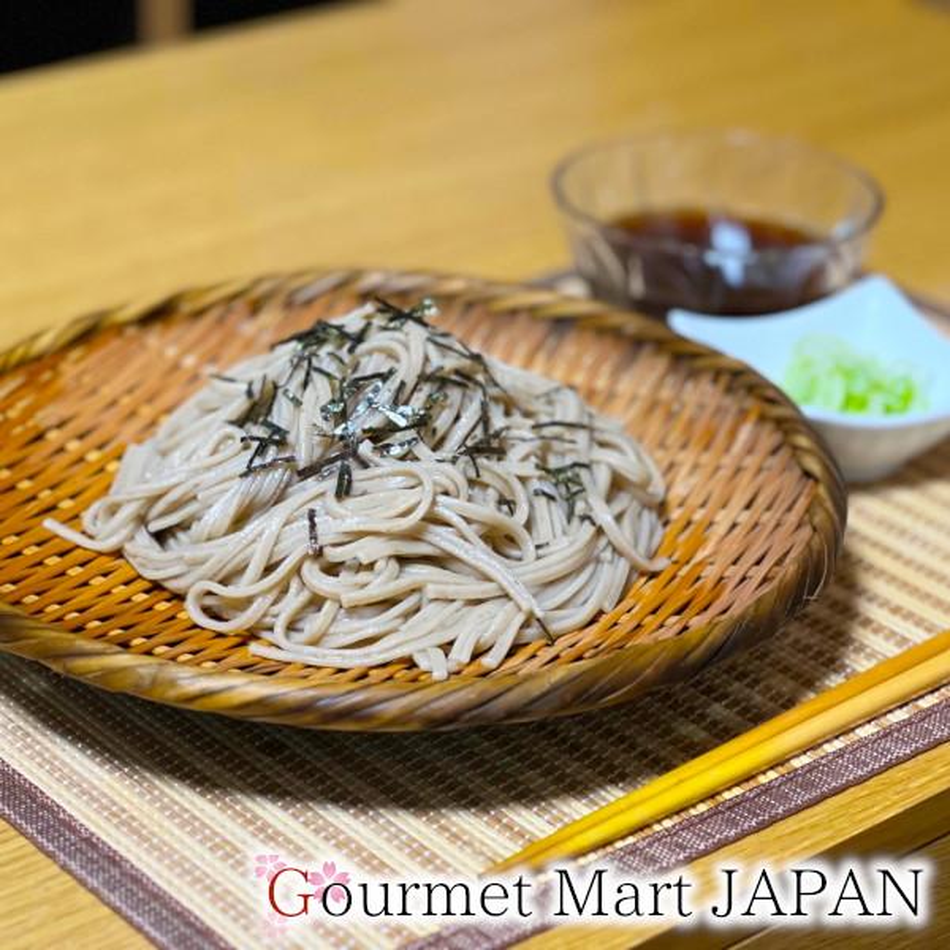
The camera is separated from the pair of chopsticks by 66.1 cm.
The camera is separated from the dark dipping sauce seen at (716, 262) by 84.2 cm.
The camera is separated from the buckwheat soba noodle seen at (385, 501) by 68.8 cm.
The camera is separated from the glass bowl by 89.3 cm.
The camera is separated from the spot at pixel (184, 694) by 62.3 cm.
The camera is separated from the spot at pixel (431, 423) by 71.3 cm.
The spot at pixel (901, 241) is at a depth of 96.6 cm.
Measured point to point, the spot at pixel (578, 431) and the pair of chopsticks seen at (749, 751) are 12.3 cm apart.
